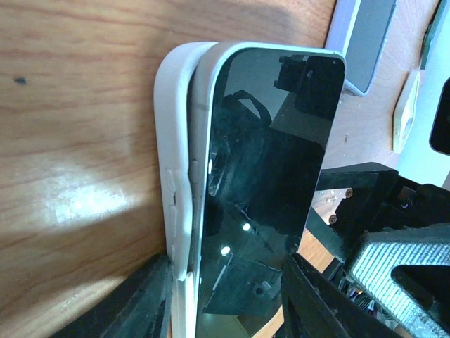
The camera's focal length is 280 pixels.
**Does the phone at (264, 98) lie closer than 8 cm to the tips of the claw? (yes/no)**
Yes.

